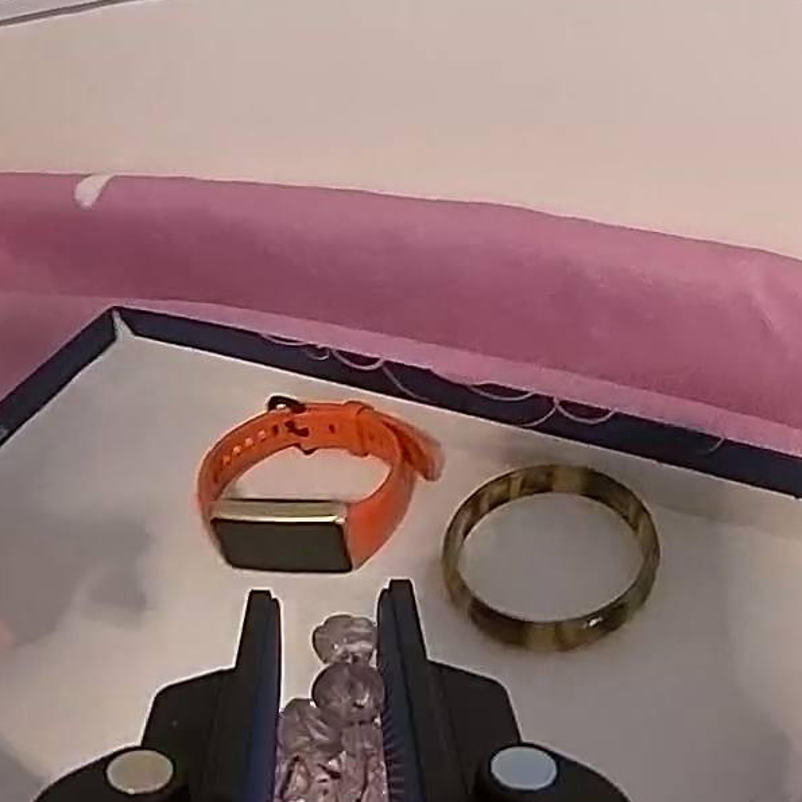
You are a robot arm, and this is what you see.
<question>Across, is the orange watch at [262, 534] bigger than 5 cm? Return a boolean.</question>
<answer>True</answer>
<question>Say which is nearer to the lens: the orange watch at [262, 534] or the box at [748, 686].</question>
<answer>box</answer>
